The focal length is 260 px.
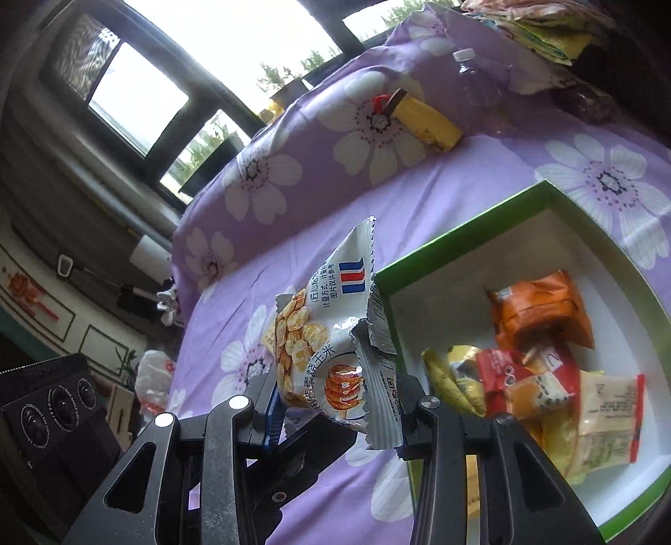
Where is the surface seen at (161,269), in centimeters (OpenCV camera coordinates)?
(-85.0, -8.6, 107.5)

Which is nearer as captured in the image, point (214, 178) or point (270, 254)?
point (270, 254)

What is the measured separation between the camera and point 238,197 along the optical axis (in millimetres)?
564

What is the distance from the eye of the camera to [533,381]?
0.119 metres

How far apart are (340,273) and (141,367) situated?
976 mm

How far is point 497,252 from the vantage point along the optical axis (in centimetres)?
21.7

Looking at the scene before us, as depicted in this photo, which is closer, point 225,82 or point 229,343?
point 229,343

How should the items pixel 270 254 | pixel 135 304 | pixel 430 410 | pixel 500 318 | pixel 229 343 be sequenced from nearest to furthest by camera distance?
pixel 430 410 → pixel 500 318 → pixel 229 343 → pixel 270 254 → pixel 135 304

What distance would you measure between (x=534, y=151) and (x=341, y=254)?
39.6 centimetres

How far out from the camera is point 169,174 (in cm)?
114.9

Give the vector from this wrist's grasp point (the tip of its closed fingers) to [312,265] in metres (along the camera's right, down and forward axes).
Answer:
(-0.035, -0.071, 0.290)

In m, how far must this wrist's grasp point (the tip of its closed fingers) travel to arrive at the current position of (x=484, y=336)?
0.154

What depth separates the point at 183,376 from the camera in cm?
50.7

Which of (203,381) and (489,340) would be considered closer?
(489,340)

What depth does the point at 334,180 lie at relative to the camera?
500mm

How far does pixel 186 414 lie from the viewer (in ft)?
1.373

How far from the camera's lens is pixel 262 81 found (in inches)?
35.31

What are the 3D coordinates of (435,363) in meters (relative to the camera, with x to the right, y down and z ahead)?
(0.074, 0.055, 0.170)

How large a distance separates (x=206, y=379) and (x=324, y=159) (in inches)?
19.66

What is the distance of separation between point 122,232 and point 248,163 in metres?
1.083

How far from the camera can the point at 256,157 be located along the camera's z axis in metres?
0.521

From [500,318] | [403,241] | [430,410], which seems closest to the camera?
[430,410]

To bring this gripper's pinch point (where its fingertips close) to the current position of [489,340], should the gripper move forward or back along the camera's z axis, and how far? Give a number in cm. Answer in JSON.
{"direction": "forward", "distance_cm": 6.8}

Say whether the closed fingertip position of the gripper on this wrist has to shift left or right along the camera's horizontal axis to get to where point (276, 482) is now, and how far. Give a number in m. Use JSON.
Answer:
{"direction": "left", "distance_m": 0.019}

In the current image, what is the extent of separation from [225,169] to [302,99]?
0.270 meters

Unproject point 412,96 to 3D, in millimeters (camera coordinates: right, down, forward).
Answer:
(141, -340, 354)

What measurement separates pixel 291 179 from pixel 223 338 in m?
0.362
